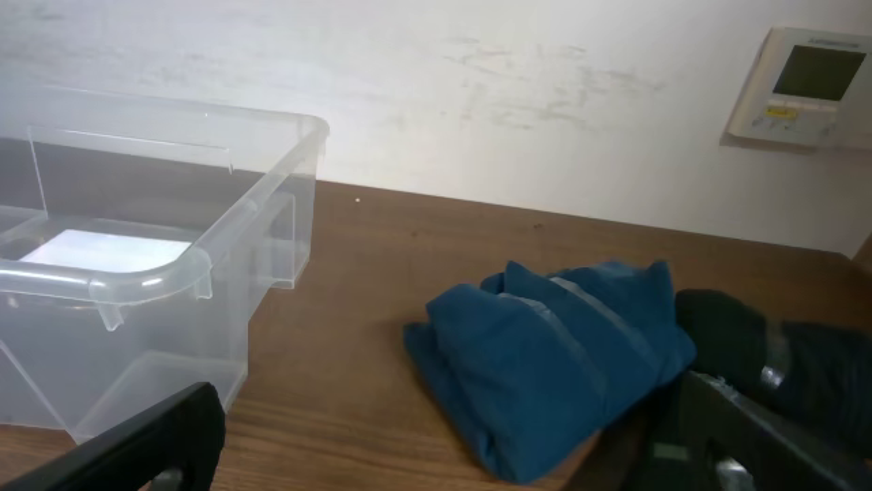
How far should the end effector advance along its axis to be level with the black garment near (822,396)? 17.6 centimetres
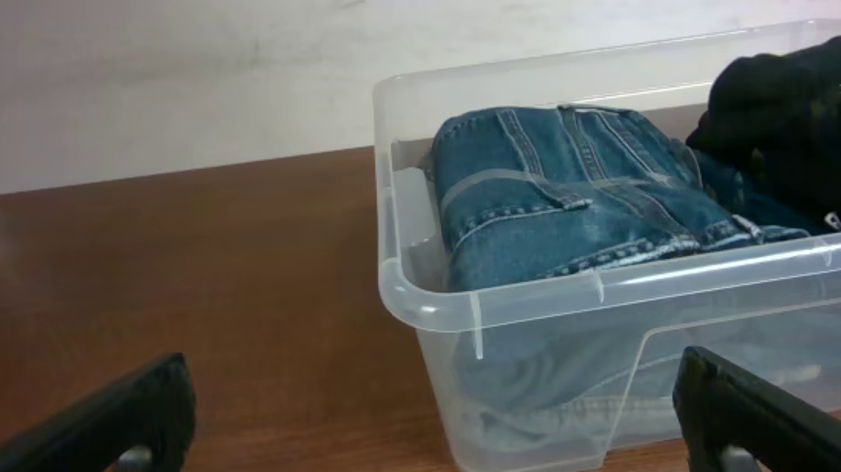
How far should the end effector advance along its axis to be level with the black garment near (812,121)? 18.8 centimetres
